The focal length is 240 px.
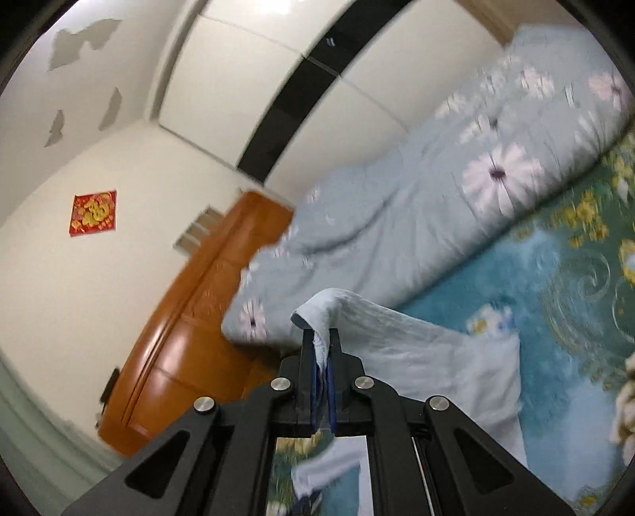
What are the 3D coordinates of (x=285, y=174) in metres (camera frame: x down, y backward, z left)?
(-0.763, -1.766, 0.249)

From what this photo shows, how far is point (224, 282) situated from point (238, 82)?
140.1 centimetres

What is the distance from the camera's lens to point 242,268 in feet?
3.988

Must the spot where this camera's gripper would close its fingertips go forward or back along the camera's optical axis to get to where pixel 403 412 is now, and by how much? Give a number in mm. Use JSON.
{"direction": "back", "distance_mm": 66}

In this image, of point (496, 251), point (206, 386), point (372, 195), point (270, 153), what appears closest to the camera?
point (496, 251)

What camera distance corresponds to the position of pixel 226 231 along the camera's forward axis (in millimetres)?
1326

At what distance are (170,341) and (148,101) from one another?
204.1cm

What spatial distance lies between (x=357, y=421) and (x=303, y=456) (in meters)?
0.688

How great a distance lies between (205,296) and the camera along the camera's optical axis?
40.96 inches

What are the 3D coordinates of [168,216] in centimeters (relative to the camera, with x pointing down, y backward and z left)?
(-35.1, -127.9, 92.0)

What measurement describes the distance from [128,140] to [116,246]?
1.053 m

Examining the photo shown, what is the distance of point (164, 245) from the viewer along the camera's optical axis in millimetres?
1184

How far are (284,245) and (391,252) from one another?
1.678ft

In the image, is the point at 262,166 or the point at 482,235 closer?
the point at 482,235

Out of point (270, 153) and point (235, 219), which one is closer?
point (235, 219)

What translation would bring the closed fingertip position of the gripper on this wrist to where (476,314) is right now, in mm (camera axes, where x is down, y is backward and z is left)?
(44, -265, -306)

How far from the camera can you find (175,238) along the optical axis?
4.089ft

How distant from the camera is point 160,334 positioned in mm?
846

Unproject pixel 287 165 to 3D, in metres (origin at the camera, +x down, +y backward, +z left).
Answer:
(-0.813, -1.704, 0.222)

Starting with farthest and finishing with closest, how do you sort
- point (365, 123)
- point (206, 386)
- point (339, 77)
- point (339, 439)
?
point (365, 123)
point (339, 77)
point (206, 386)
point (339, 439)

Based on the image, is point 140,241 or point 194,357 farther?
point 140,241

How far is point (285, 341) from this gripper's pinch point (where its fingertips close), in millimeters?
730

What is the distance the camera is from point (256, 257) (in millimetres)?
1081

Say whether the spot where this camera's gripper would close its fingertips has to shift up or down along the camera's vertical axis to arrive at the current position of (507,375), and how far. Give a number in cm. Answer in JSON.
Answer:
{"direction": "down", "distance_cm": 11.2}

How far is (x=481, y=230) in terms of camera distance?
41.8cm

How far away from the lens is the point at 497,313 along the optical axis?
34.7 centimetres

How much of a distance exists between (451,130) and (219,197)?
1.509 meters
